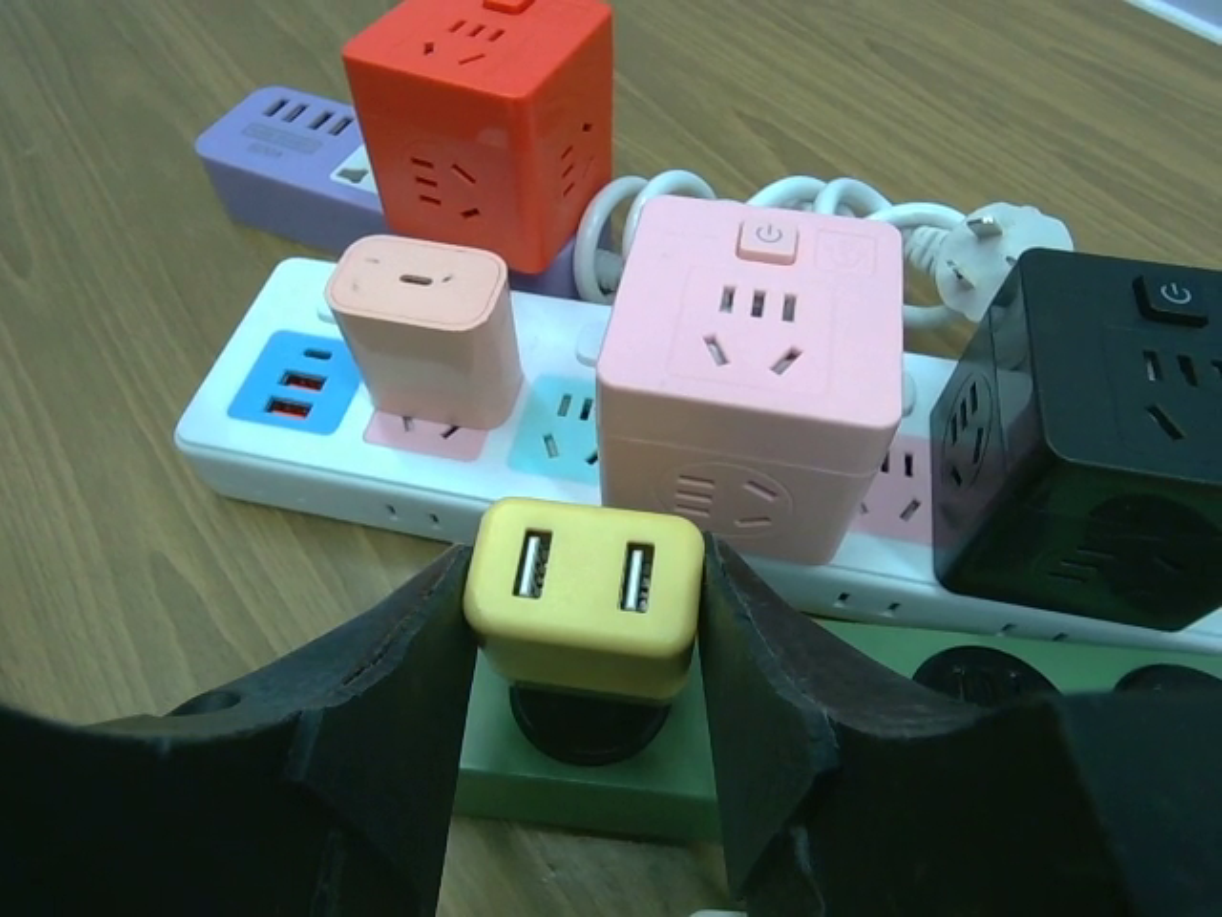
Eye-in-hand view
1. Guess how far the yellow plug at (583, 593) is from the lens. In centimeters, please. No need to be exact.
13 centimeters.
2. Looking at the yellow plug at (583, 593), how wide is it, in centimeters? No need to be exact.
4 centimeters.
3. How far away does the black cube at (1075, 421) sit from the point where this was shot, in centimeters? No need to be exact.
14 centimeters.
